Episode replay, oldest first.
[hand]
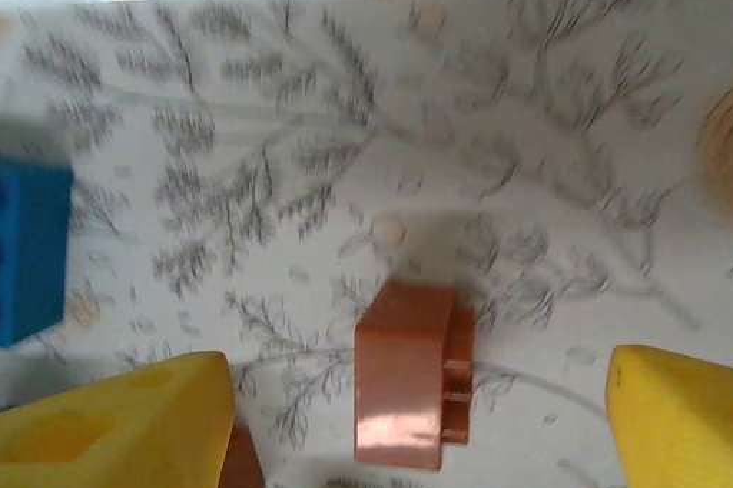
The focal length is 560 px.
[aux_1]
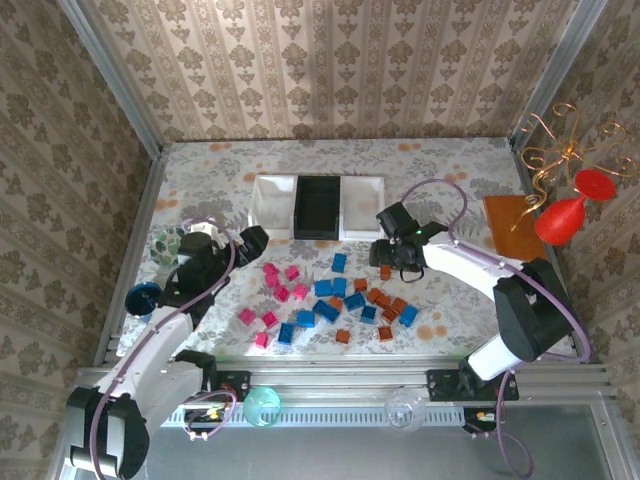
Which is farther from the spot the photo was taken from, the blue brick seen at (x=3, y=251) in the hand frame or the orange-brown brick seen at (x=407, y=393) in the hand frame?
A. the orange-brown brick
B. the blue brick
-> B.
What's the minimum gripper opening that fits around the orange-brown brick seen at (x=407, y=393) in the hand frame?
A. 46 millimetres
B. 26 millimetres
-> B.
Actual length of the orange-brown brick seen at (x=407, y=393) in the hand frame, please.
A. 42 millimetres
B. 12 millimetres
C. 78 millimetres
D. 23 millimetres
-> A.
